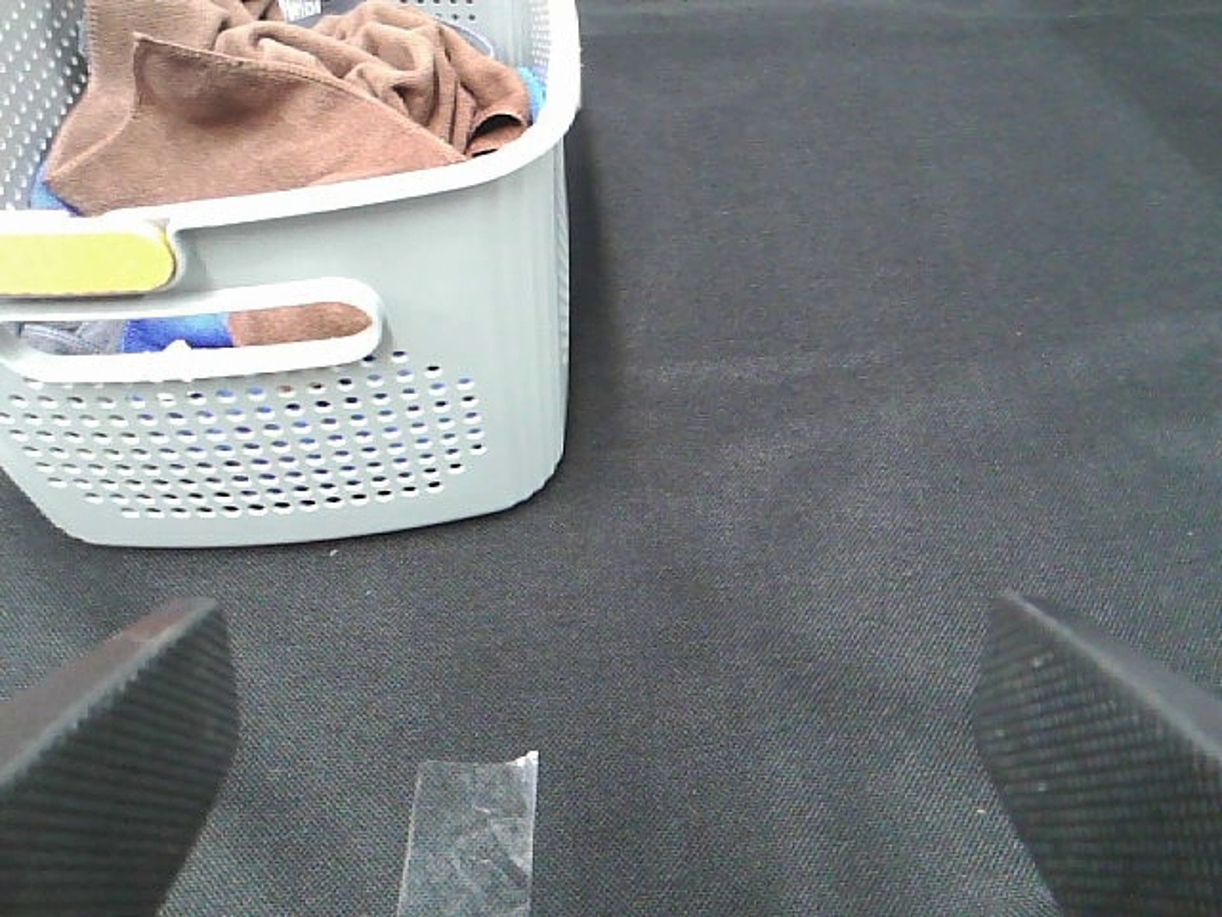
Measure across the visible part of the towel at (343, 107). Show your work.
True span ~ 22.8 cm
Edges: (75, 107), (527, 107)
Apparent span = 527 - 75 = 452 px
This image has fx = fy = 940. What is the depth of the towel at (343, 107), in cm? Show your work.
Depth = focal length * true span / apparent span = 940 * 22.8 / 452 = 47.4 cm
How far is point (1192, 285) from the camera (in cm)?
51.9
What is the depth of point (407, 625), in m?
0.391
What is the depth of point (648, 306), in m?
0.512
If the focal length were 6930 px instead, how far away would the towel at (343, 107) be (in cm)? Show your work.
Depth = focal length * true span / apparent span = 6930 * 22.8 / 452 = 349.6 cm
